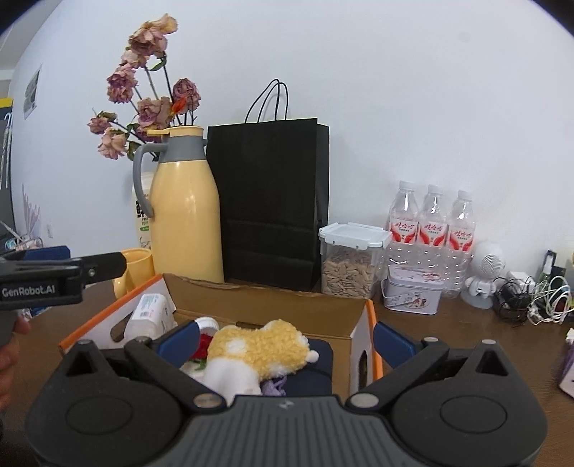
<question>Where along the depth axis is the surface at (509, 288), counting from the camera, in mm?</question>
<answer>About 421 mm.</answer>
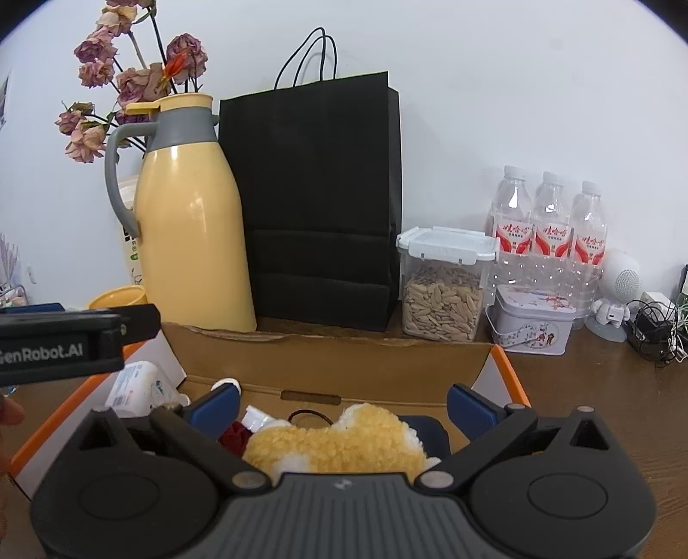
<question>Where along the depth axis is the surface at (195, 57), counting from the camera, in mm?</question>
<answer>About 265 mm.</answer>
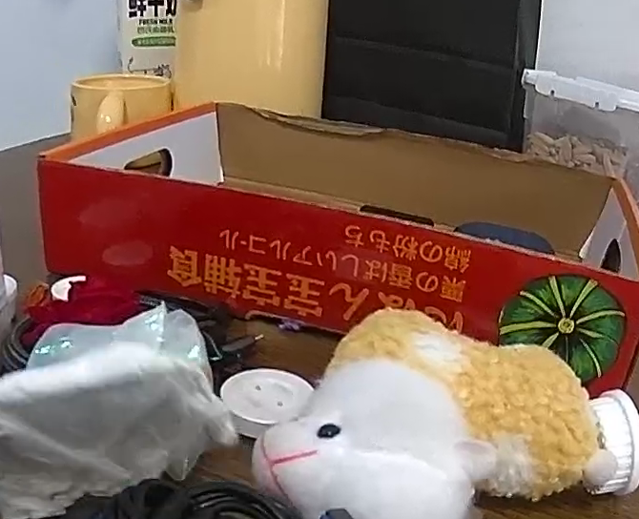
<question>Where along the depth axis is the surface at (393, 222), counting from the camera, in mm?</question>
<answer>About 319 mm.</answer>
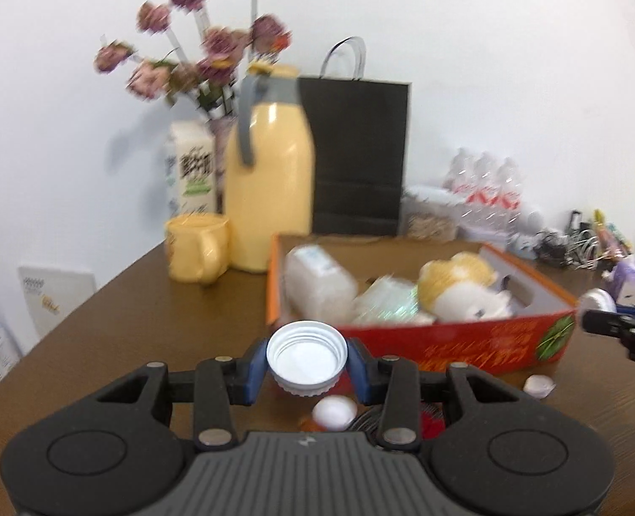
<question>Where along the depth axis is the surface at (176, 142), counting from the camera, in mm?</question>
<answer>About 468 mm.</answer>
